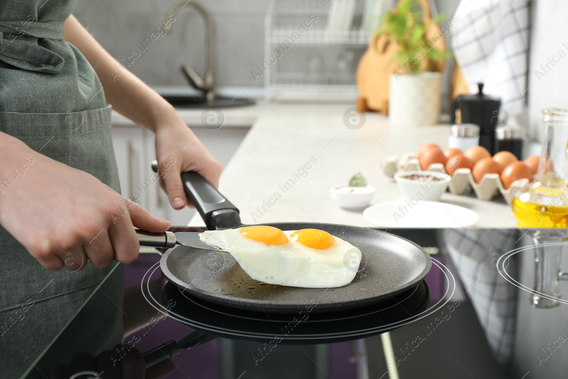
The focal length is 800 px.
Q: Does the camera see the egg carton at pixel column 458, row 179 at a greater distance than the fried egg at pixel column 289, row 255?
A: yes
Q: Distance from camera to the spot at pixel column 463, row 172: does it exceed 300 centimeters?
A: no
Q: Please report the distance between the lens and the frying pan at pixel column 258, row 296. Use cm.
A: Approximately 72.8 centimeters.
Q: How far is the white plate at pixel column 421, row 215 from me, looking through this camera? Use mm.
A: It's roughly 1098 millimeters from the lens.
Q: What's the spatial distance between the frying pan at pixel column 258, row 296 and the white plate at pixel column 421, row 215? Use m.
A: They're about 0.430 meters apart.
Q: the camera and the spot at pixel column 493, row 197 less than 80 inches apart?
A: yes
